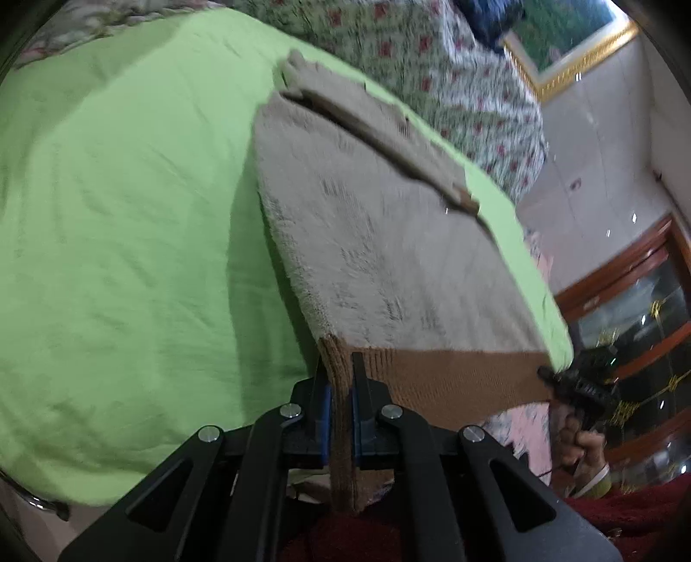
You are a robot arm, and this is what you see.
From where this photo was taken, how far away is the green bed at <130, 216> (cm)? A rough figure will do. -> Depth: 11cm.
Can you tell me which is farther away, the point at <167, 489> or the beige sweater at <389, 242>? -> The beige sweater at <389, 242>, it's more distant.
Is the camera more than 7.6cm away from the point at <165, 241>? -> yes
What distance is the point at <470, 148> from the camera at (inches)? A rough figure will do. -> Roughly 29in.
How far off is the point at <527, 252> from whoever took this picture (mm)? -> Depth: 777mm.
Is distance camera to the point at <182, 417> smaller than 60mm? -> no
